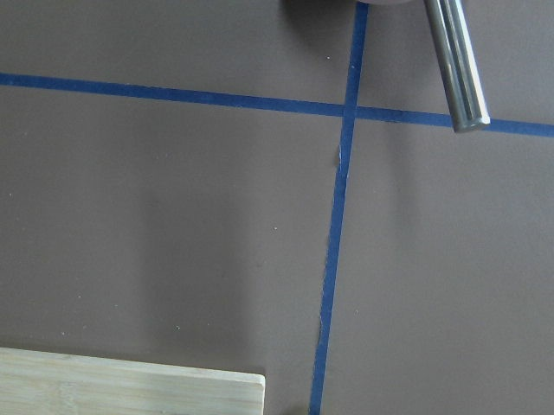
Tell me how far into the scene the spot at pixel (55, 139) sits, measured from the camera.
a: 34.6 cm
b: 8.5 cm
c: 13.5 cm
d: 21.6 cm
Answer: a
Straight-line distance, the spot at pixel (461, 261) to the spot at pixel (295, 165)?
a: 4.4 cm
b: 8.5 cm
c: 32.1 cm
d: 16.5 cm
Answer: d
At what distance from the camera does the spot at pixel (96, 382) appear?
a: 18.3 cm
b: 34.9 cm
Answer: b
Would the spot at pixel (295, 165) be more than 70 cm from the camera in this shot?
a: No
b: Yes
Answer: a
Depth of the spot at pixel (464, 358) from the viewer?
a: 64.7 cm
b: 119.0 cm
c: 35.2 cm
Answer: c
